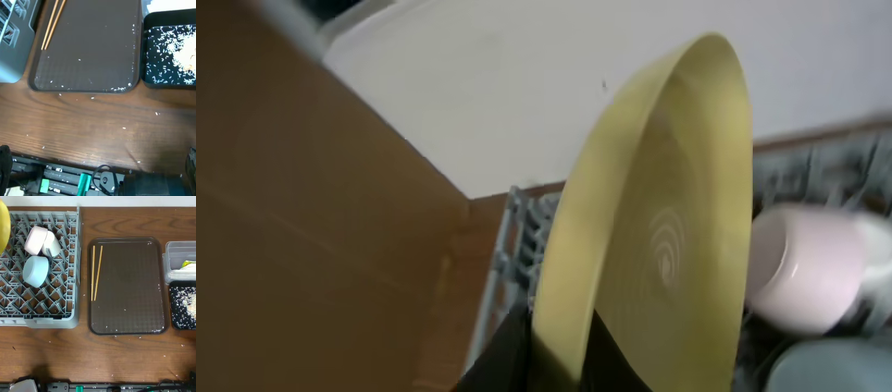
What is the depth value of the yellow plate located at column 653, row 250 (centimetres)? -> 13.9
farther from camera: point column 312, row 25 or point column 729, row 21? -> point column 312, row 25
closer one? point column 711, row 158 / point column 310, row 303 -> point column 711, row 158
